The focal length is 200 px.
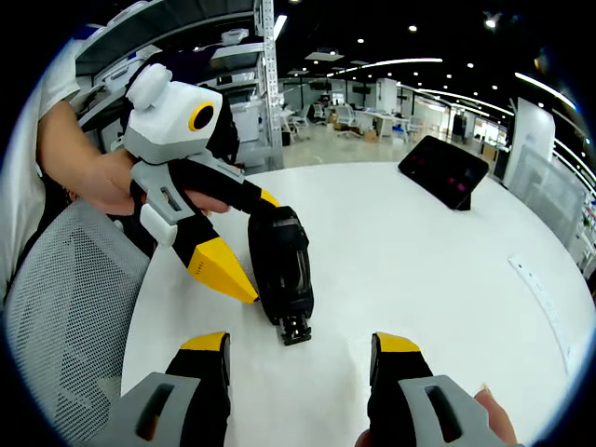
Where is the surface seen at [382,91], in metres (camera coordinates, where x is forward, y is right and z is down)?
(3.996, 2.233, -3.997)

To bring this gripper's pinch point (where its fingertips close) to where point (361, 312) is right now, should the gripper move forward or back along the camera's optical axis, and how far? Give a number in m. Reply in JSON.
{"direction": "forward", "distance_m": 0.053}

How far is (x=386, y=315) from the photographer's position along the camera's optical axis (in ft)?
0.564

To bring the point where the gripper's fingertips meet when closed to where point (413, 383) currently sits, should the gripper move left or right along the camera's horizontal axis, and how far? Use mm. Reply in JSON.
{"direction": "right", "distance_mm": 37}

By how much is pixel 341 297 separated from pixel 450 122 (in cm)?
612.2

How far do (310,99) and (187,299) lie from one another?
6.010 meters

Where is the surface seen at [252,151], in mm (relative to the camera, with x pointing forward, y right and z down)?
(943, -252, -448)

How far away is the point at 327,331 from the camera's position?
16.7 centimetres

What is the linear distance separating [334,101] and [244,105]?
493.7 cm

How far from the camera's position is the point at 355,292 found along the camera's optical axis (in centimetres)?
19.9

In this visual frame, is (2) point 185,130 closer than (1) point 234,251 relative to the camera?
Yes

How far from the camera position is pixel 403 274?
0.209 meters

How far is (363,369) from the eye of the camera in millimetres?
132

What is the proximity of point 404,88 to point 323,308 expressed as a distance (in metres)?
6.294

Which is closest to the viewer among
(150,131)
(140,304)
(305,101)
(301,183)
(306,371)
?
(150,131)

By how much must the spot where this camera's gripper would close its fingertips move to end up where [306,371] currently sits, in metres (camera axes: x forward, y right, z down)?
(0.011, 0.001, 0.050)

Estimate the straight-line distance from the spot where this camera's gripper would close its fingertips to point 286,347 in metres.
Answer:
0.050

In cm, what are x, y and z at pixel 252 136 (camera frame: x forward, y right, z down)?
(108.0, -29.7, -62.0)

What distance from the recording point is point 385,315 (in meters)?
0.173

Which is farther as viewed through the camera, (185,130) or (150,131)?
(185,130)

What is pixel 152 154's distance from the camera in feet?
0.346

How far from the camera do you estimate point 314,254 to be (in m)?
0.249

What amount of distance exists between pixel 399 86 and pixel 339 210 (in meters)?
6.078

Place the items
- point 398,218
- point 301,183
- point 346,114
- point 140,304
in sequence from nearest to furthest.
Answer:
1. point 140,304
2. point 398,218
3. point 301,183
4. point 346,114

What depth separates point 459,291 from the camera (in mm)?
175

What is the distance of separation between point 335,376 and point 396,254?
0.168 m
